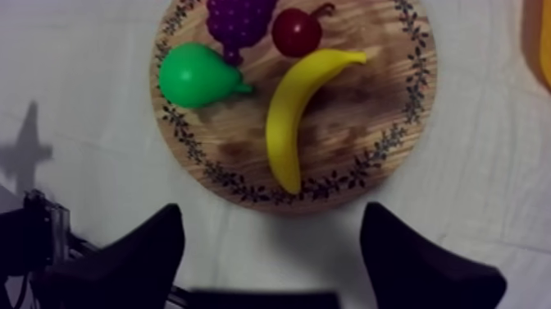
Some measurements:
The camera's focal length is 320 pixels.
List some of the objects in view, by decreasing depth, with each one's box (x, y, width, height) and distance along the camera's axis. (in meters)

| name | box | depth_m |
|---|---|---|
| round wooden board | [150, 0, 287, 214] | 0.300 |
| yellow banana | [266, 48, 114, 146] | 0.280 |
| purple toy grapes | [207, 0, 70, 66] | 0.275 |
| green toy pear | [159, 43, 94, 65] | 0.275 |
| red toy cherry | [272, 3, 63, 55] | 0.272 |

